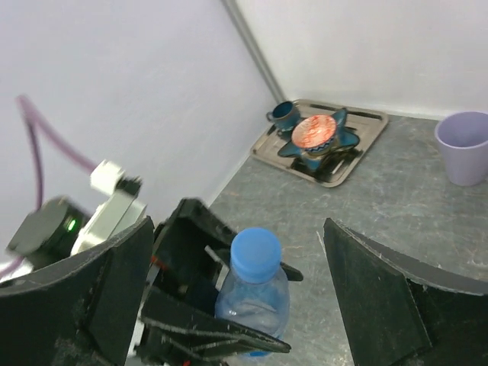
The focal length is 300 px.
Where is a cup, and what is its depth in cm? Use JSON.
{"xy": [461, 135], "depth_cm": 54.7}
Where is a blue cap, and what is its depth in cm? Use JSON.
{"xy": [256, 247], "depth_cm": 19.1}
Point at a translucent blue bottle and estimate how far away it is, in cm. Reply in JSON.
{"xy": [253, 299], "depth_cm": 21.4}
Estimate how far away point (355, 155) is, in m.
0.739
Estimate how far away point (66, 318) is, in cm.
7.5
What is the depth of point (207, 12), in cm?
81.1
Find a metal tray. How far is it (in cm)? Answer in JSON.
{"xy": [367, 122], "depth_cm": 78.8}
